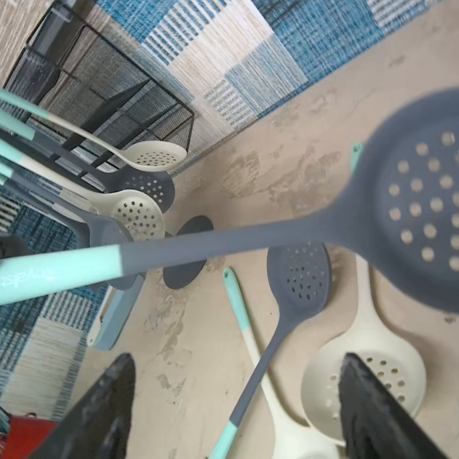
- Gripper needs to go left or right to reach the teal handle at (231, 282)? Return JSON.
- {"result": "left"}
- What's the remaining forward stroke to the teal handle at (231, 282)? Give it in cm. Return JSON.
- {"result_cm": 29.4}
